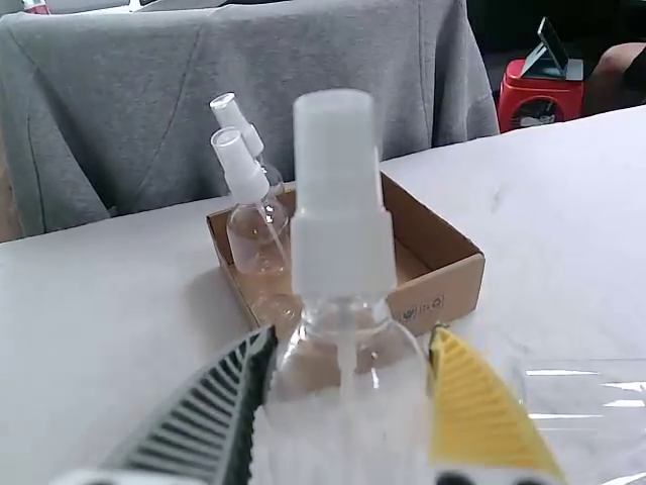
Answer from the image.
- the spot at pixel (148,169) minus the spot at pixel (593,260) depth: 5.5 inches
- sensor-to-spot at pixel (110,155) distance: 21.7 inches
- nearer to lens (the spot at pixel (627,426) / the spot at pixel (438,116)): the spot at pixel (627,426)
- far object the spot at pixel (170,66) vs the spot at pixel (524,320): the spot at pixel (170,66)
